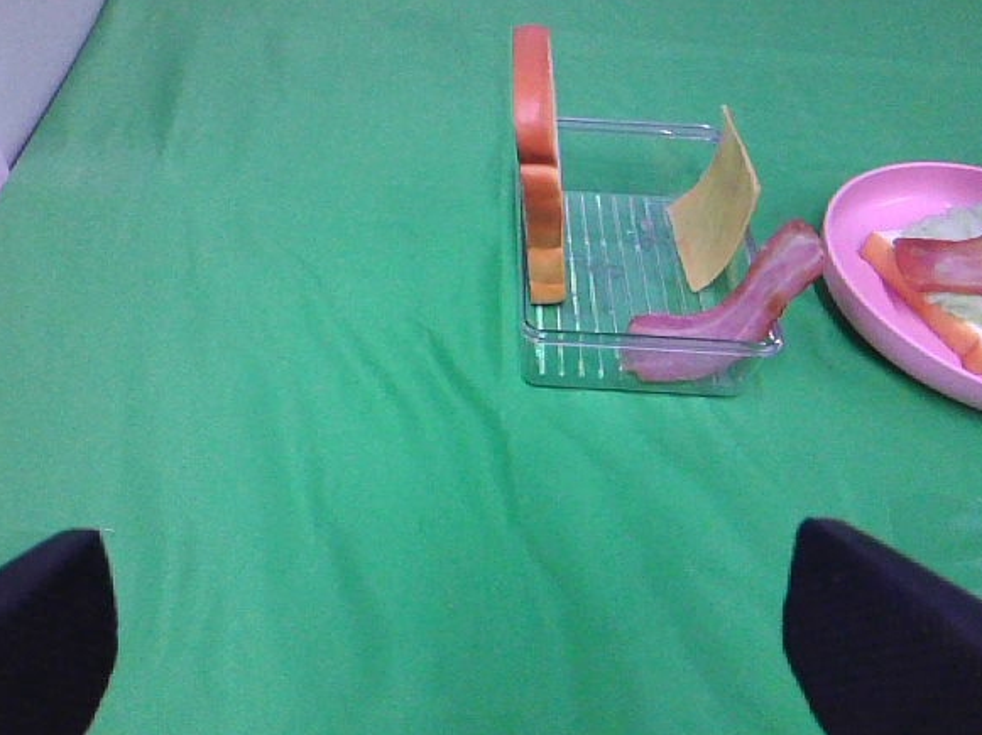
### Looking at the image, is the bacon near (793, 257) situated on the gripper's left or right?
Right

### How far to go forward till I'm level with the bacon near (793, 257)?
About 12.4 in

